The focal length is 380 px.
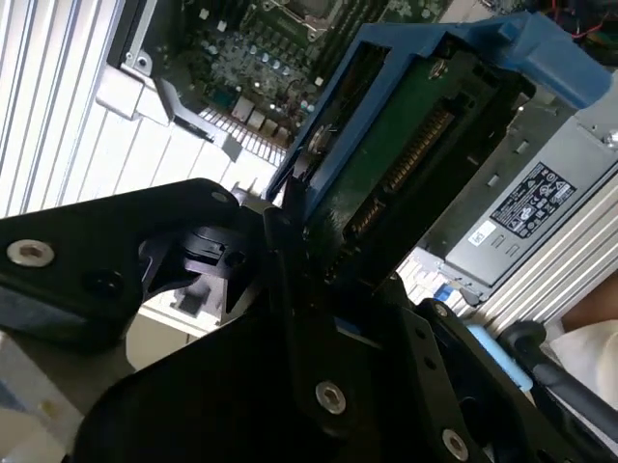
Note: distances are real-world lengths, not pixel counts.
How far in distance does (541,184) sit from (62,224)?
0.378m

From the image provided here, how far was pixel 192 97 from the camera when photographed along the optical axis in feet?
1.187

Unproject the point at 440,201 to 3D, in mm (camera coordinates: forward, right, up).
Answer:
(96, 33, 9)

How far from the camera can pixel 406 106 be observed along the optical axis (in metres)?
0.103

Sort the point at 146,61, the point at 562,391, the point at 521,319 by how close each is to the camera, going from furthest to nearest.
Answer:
the point at 521,319, the point at 562,391, the point at 146,61

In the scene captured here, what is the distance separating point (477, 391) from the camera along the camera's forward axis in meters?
0.094

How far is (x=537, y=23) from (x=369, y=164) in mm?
49

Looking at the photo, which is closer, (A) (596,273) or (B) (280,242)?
(B) (280,242)

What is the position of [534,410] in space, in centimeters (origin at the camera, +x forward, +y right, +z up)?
(8.8, 5.3, -4.1)

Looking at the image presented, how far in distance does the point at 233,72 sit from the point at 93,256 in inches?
16.07

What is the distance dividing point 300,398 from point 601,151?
386 millimetres

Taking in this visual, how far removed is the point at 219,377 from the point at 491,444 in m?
0.065

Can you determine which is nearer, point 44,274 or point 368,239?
point 44,274

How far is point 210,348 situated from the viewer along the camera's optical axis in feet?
0.230

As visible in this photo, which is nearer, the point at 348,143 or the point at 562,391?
the point at 348,143

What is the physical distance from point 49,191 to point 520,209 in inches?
22.74

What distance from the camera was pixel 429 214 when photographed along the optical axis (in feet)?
0.320

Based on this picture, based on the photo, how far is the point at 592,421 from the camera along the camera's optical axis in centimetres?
56.6

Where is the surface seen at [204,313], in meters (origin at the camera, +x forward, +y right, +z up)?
(0.622, -0.173, -0.128)

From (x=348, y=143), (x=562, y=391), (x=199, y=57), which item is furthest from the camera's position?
(x=562, y=391)

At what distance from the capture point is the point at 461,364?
0.330ft

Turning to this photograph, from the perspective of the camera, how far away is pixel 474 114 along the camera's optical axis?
0.288 feet

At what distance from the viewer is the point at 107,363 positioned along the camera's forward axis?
62 millimetres
